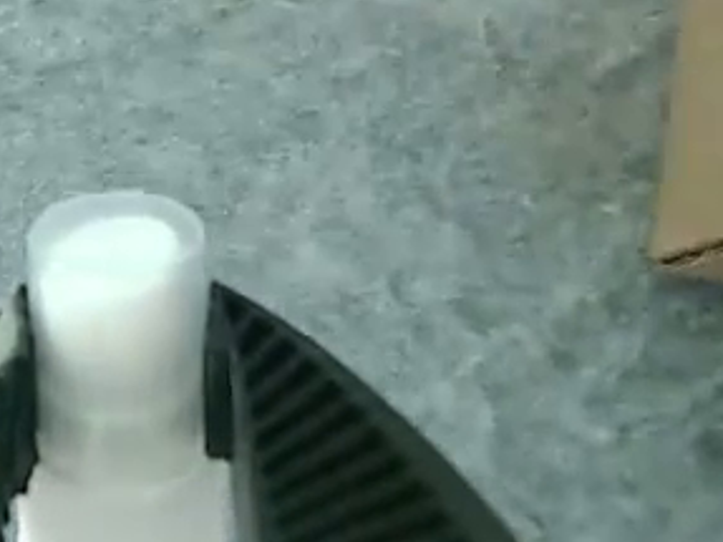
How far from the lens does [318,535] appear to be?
0.326 ft

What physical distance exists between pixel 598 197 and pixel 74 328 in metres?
0.20

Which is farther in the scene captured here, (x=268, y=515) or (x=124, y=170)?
(x=124, y=170)

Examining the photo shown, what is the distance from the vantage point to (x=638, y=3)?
29.8 centimetres

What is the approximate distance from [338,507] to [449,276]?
187mm

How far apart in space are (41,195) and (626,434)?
0.15m

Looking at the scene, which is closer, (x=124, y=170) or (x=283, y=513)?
(x=283, y=513)

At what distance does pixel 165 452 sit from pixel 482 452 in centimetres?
16.0

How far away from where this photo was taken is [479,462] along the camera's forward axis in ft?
0.92

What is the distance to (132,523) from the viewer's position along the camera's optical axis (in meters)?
0.13

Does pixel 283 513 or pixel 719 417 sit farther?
pixel 719 417

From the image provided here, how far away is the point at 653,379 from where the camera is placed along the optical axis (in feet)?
0.94

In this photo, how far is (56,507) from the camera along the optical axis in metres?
0.13

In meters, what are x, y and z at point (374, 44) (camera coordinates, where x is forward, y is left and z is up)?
(0.292, -0.003, 0.058)

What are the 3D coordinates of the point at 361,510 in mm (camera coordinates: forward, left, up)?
(101, 0, -21)

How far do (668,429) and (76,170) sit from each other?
15.6 cm

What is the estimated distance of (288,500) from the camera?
103 mm

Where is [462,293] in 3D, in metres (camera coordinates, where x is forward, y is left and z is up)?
(0.286, -0.024, -0.005)

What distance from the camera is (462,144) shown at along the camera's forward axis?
0.29 m

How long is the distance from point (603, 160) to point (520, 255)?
3.2 centimetres

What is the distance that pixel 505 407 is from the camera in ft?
0.93
